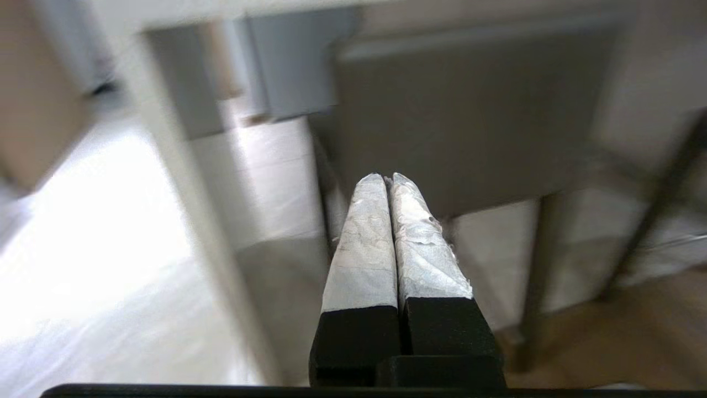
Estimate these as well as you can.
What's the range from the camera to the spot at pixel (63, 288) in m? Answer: 1.26 m.
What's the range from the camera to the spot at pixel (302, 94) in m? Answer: 2.23 m.
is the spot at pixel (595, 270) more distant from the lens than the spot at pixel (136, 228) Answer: Nope.
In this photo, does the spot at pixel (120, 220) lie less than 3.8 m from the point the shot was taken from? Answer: Yep.
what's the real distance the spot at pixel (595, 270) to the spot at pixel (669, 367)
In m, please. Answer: 0.32 m.
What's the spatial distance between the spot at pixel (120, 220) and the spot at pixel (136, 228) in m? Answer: 0.13 m.
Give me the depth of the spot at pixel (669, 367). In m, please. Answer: 0.87 m.
